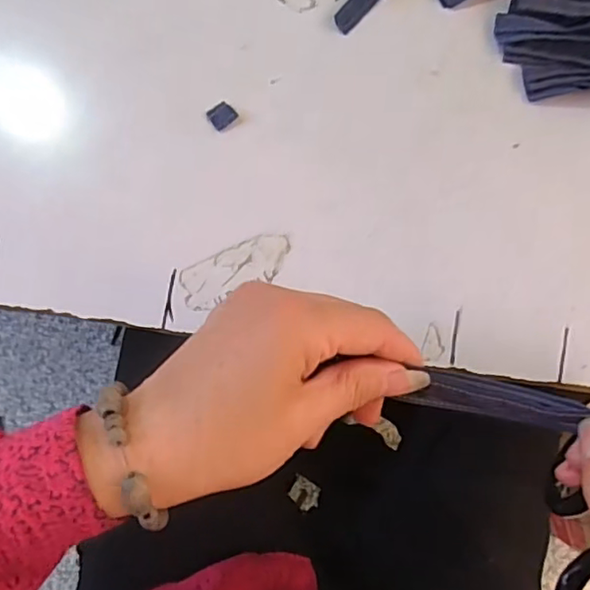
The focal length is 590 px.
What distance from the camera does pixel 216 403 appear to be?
0.677 feet

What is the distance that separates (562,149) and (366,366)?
16.5 centimetres

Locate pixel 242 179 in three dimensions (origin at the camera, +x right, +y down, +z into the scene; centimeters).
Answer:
(-2.6, -5.8, 30.3)

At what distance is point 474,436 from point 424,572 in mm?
126

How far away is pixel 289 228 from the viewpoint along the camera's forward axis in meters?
0.303

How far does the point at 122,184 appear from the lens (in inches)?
11.79

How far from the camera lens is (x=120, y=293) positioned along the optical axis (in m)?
0.294

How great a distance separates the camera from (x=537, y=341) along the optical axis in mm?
303

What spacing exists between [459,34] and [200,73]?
0.439 feet

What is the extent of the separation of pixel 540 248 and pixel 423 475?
0.292 metres

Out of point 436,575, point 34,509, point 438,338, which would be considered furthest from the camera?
point 436,575

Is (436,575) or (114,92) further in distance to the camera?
(436,575)

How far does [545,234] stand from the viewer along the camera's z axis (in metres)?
0.307

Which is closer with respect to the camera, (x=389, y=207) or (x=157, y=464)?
(x=157, y=464)

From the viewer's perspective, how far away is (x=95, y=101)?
0.303 metres

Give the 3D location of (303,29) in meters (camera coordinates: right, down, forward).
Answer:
(0.004, -0.135, 0.313)

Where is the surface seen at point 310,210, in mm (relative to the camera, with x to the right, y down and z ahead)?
(8, -43, 305)

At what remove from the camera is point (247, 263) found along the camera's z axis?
0.981 ft

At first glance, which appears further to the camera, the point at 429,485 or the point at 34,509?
the point at 429,485

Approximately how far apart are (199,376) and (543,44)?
9.64 inches

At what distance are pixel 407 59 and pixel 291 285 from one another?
0.429 ft

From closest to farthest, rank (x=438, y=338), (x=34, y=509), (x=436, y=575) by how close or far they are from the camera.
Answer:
(x=34, y=509)
(x=438, y=338)
(x=436, y=575)

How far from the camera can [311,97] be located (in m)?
0.311
